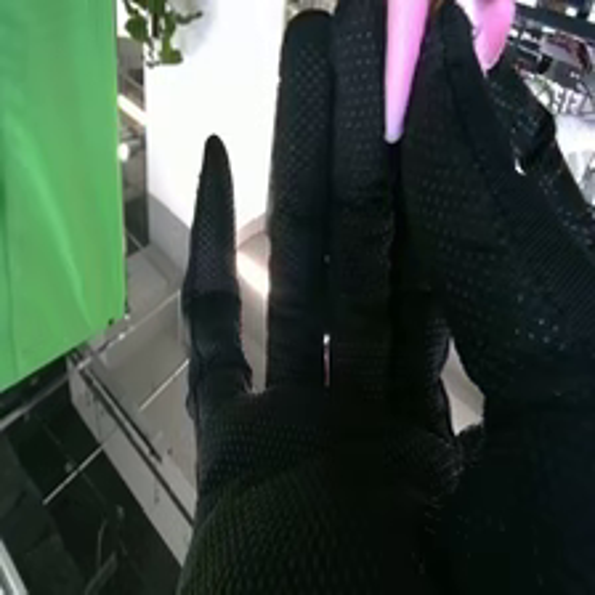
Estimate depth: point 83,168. I'd say 117.9 centimeters.
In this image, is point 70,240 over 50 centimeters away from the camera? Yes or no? Yes.
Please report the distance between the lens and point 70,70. The depth is 104.3 centimeters.
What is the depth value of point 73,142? Point 73,142 sits about 112.2 centimeters away.
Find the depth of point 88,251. 129.0 centimeters.
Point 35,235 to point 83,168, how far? My estimate is 21.9 centimeters.
